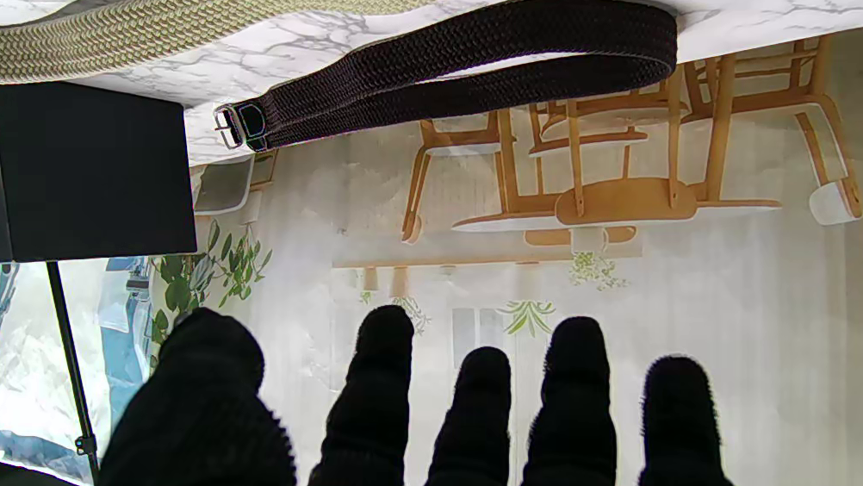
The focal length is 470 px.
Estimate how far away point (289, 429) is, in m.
0.844
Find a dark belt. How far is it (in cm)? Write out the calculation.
Location: (373, 90)
Endpoints: (255, 97), (675, 27)
Span in the image = √((675 - 255)² + (97 - 27)²) = 426 px
Actual span ≈ 35.8 cm
Distance from the camera = focal length · actual span / span in the image = 470 · 35.8 / 426 = 39.5 cm
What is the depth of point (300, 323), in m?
0.838
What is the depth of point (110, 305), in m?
1.218
